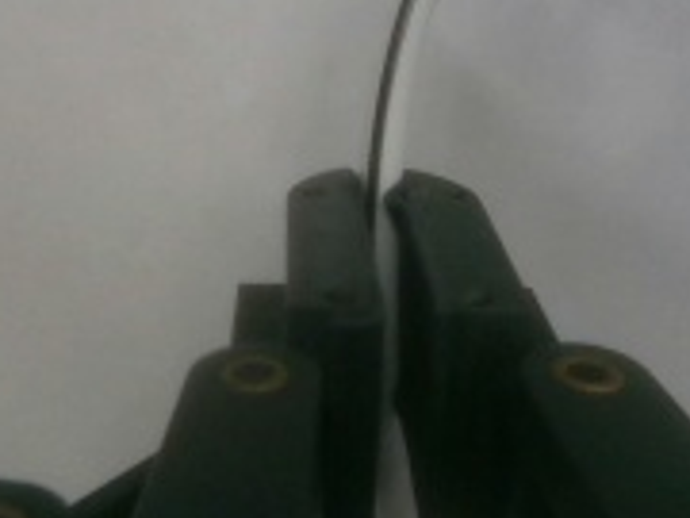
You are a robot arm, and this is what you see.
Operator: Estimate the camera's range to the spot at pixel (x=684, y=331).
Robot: roughly 13.0 cm
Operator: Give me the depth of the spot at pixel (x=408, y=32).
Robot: roughly 13.5 cm
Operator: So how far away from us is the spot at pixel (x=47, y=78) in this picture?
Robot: roughly 13.9 cm
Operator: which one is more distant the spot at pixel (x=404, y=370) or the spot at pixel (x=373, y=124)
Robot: the spot at pixel (x=373, y=124)
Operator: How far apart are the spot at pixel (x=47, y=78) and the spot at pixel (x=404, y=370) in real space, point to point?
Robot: roughly 8.9 cm
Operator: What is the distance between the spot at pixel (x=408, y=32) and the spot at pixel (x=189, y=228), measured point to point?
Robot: roughly 4.8 cm
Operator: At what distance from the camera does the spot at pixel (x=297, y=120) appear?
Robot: roughly 13.6 cm
